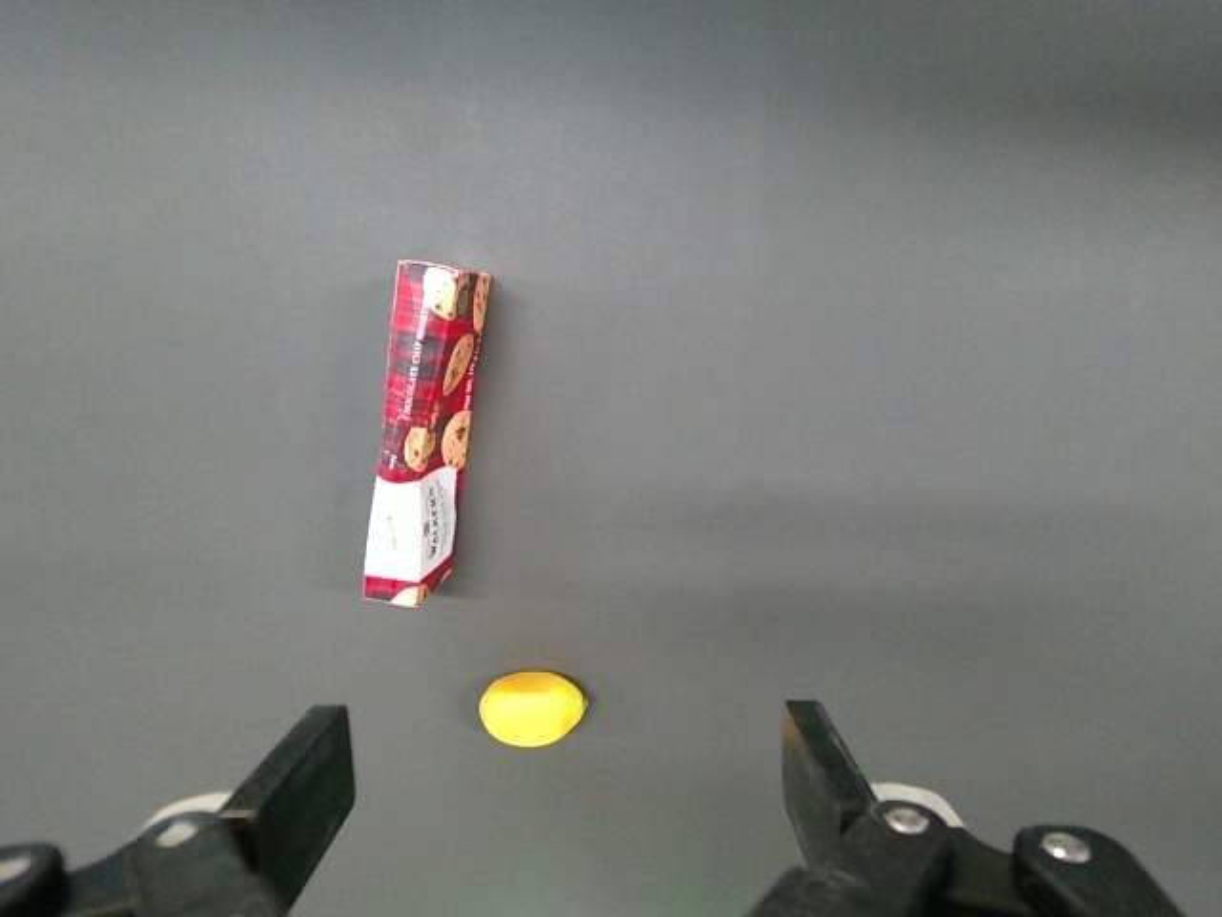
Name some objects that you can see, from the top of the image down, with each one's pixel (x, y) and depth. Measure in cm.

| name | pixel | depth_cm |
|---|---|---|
| red cookie box | [438, 312] | 46.2 |
| yellow lemon | [533, 707] | 56.7 |

